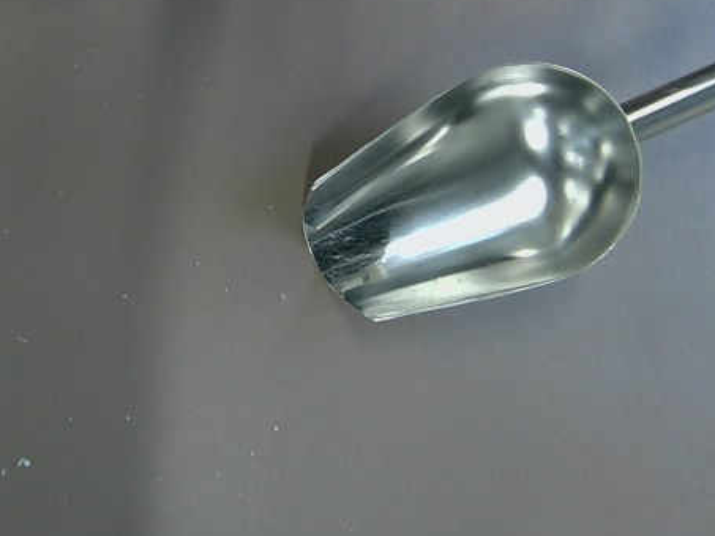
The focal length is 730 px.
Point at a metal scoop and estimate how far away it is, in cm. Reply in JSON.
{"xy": [502, 188], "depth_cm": 32.4}
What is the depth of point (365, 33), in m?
0.354
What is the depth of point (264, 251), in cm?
35.1
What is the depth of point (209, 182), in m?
0.349
